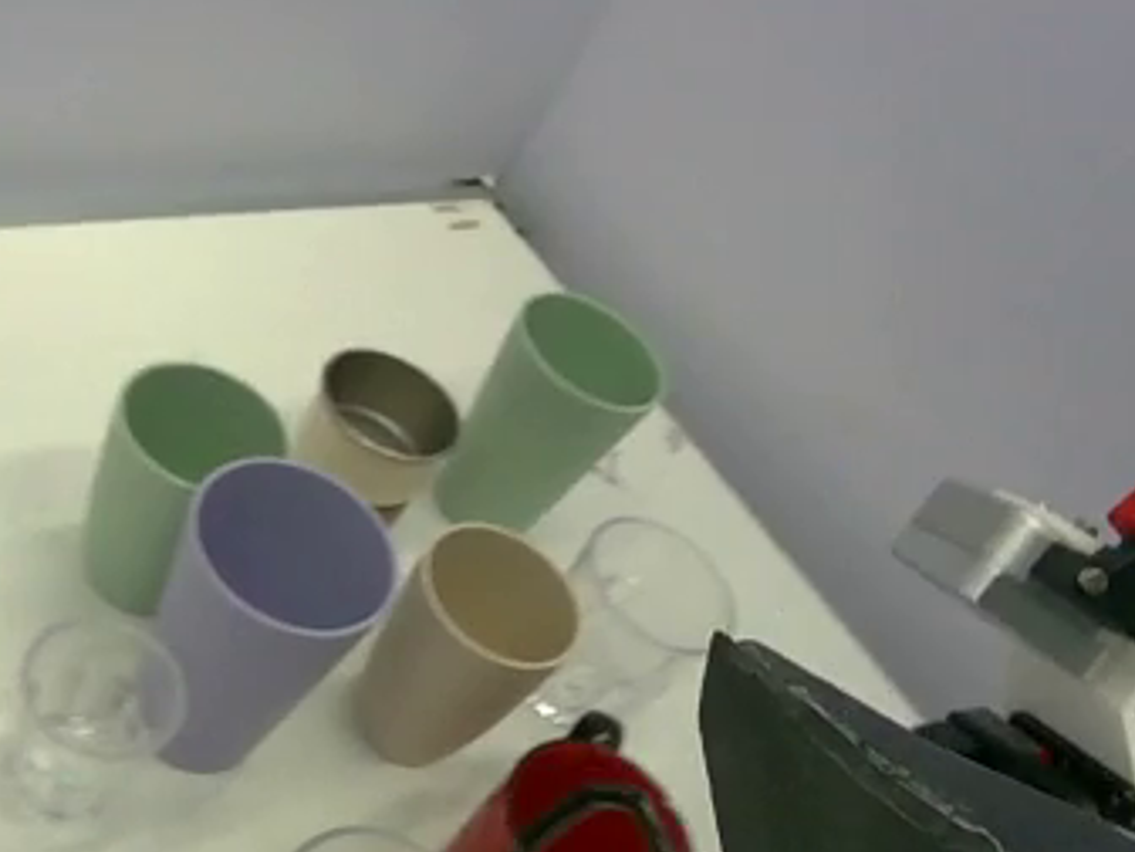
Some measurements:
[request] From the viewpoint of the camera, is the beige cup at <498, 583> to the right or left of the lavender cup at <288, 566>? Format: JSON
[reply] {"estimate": "right"}
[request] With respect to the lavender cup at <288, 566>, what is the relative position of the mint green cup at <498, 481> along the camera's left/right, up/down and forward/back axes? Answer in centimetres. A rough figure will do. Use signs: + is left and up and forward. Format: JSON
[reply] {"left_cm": -10, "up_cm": 4, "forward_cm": 16}
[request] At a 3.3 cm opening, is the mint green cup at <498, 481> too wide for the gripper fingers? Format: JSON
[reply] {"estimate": true}
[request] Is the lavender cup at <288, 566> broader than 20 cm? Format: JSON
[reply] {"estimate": false}
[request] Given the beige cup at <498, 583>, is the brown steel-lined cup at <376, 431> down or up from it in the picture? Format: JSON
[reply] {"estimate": "up"}
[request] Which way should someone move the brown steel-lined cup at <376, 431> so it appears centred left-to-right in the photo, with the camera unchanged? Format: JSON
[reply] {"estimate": "right"}
